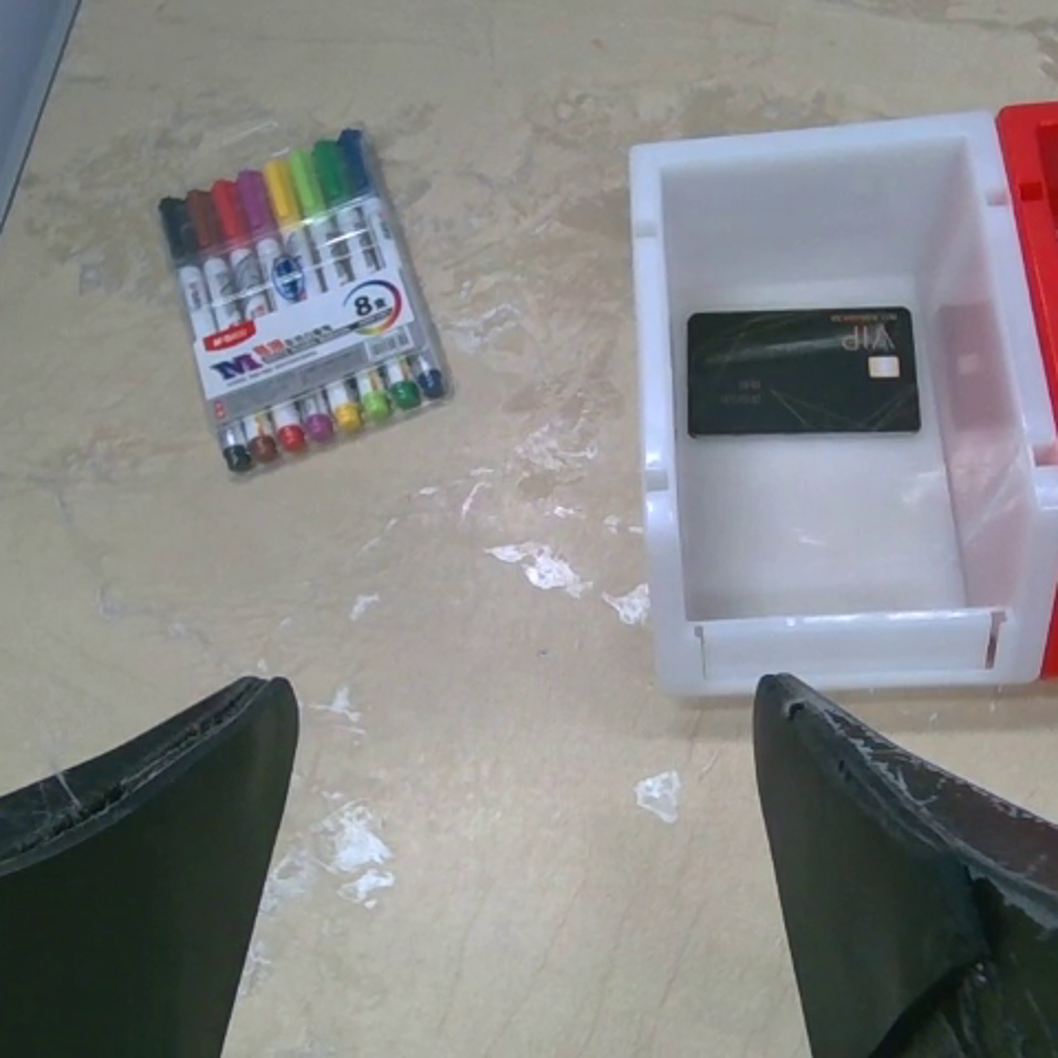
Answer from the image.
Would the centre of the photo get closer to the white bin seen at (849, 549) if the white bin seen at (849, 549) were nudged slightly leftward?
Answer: yes
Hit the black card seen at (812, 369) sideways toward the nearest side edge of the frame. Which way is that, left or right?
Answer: right
